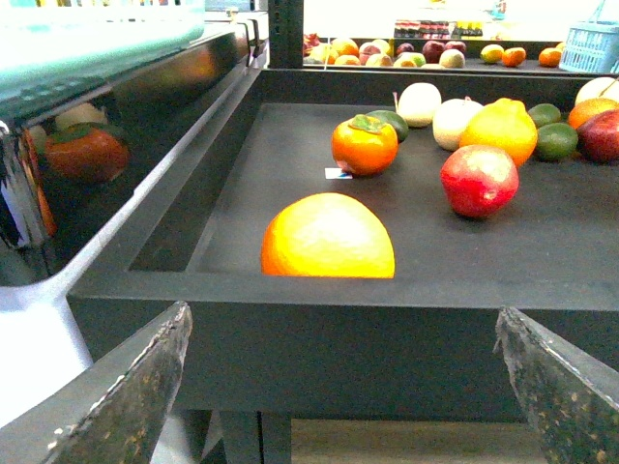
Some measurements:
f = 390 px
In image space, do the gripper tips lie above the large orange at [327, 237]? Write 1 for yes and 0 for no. 0
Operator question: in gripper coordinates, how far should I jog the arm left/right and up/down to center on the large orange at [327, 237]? 0.002 meters to the right, 0.044 meters down
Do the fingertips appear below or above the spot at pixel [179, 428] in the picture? above
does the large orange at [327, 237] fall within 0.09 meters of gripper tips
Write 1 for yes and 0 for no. 0
